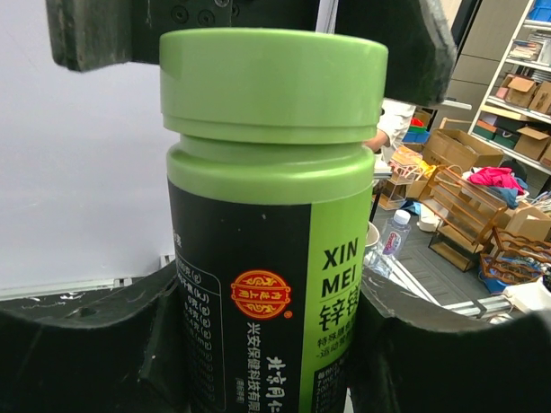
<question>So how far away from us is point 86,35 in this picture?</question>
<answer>approx. 7.5 cm</answer>
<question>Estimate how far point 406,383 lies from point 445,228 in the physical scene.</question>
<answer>approx. 277.1 cm</answer>
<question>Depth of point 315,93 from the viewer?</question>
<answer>approx. 6.1 cm</answer>
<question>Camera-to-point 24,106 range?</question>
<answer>approx. 53.3 cm</answer>
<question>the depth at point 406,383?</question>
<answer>approx. 6.3 cm</answer>
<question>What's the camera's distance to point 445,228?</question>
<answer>approx. 255.0 cm</answer>
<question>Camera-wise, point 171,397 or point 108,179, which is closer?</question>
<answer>point 171,397</answer>
